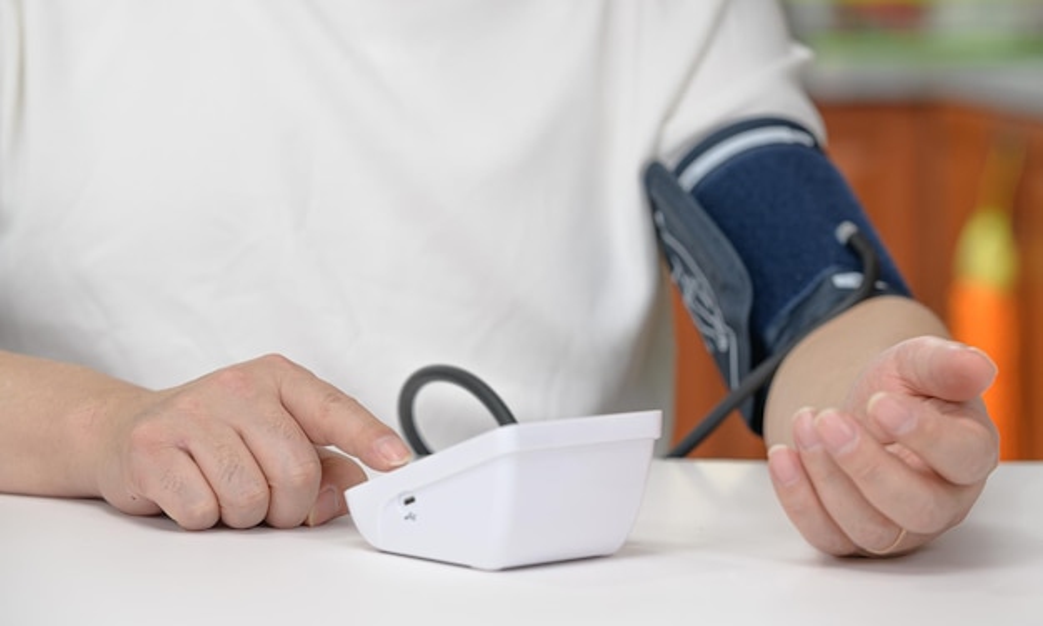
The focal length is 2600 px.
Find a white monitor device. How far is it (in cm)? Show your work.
Location: (517, 495)
Edge pixels: (357, 525), (650, 462)
Apparent span = √((650 − 357)² + (525 − 462)²) = 300 px
Physical span ≈ 13.5 cm
Distance from the camera = focal length × physical span / apparent span = 2600 × 13.5 / 300 = 117.0 cm
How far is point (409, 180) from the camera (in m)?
1.648
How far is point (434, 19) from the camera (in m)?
1.663
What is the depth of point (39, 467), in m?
1.338
